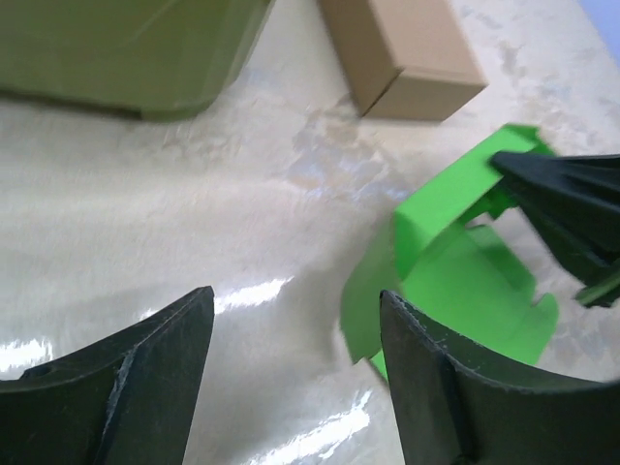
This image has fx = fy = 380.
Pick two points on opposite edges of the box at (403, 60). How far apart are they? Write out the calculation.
True size ~ 10.7 cm
Edges: (341, 60), (475, 60)
Size in the image = 475 - 341 = 134 px
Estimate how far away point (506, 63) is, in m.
0.43
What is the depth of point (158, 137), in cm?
22.1
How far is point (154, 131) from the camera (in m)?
0.22
